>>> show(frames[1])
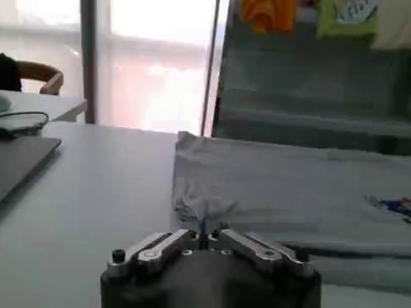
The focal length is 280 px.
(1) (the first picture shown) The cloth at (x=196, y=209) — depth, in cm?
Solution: 27 centimetres.
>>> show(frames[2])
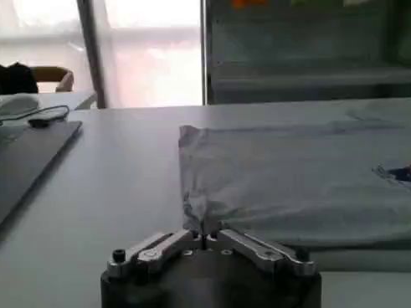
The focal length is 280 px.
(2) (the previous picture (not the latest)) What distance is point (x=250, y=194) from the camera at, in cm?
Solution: 31 centimetres.
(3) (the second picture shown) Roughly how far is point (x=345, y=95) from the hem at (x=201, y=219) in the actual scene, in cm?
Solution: 158 centimetres.
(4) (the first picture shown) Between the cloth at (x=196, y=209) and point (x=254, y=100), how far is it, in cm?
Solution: 103 centimetres.
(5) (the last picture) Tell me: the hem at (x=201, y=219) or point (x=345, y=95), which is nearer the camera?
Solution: The hem at (x=201, y=219).
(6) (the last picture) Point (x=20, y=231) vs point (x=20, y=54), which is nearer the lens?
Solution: Point (x=20, y=231).
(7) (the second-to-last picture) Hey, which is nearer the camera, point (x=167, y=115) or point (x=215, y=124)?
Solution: Point (x=215, y=124).
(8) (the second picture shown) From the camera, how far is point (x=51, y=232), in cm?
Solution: 27 centimetres.
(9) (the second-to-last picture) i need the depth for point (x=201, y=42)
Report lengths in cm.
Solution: 149 centimetres.
